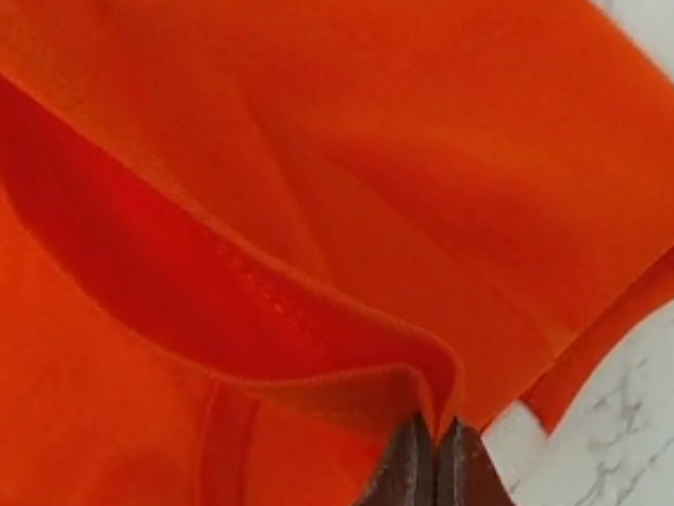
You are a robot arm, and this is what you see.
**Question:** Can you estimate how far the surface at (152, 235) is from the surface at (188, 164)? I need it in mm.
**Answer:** 31

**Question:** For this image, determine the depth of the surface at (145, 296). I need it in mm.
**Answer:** 216

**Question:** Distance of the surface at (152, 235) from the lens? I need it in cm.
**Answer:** 21.6

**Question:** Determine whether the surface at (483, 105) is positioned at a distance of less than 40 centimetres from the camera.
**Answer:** yes

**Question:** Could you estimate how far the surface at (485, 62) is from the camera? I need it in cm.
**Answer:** 25.6

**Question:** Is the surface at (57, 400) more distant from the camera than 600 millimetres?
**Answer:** no

